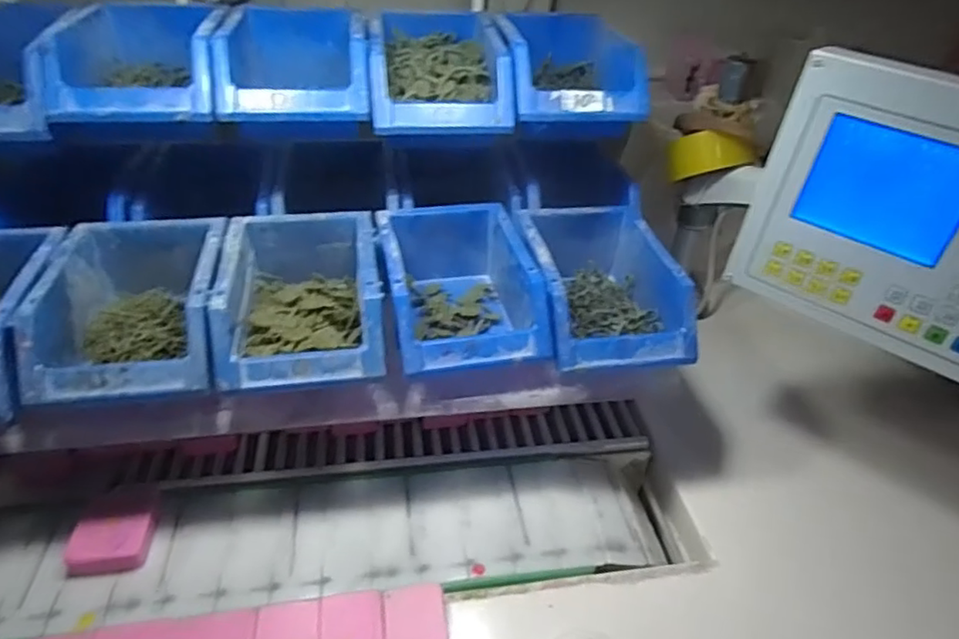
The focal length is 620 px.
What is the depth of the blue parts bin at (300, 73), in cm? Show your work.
Edge pixels: (213, 72), (369, 72)
Physical size ≈ 14.1 cm
Size in the image = 369 − 213 = 156 px
Distance from the camera = focal length × physical size / size in the image = 620 × 14.1 / 156 = 56.0 cm
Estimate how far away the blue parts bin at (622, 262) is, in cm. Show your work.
Edge pixels: (517, 212), (695, 361)
Physical size ≈ 20.8 cm
Size in the image = √((695 − 517)² + (361 − 212)²) = 232 px
Distance from the camera = focal length × physical size / size in the image = 620 × 20.8 / 232 = 55.6 cm
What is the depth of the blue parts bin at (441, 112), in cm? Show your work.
Edge pixels: (369, 78), (514, 78)
Physical size ≈ 14.1 cm
Size in the image = 514 − 369 = 145 px
Distance from the camera = focal length × physical size / size in the image = 620 × 14.1 / 145 = 60.3 cm
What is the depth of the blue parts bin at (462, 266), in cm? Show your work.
Edge pixels: (455, 206), (475, 369)
Physical size ≈ 14.6 cm
Size in the image = √((475 − 455)² + (369 − 206)²) = 164 px
Distance from the camera = focal length × physical size / size in the image = 620 × 14.6 / 164 = 55.2 cm
